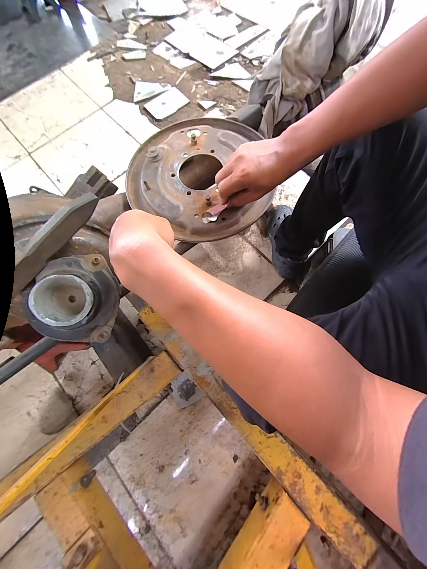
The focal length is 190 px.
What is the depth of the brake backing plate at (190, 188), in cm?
39.2
